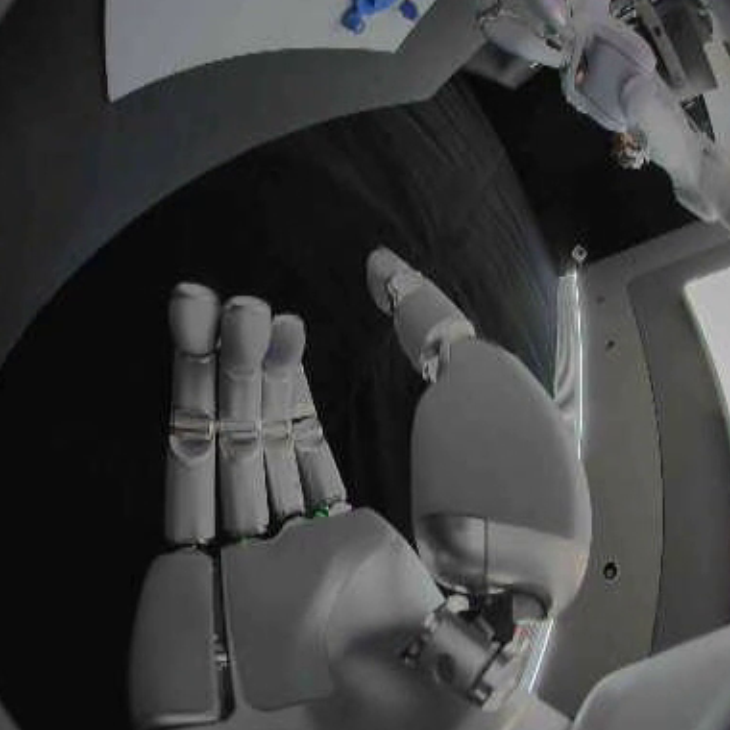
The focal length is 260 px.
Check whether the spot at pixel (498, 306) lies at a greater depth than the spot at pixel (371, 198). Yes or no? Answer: yes
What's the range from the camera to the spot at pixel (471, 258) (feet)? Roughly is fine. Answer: 4 feet
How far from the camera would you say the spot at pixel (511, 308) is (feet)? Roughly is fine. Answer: 5 feet
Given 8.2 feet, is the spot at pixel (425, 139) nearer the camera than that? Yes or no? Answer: yes
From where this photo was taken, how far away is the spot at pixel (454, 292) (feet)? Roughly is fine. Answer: 4 feet
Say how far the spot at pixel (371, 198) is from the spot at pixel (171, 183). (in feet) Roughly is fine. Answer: 3 feet
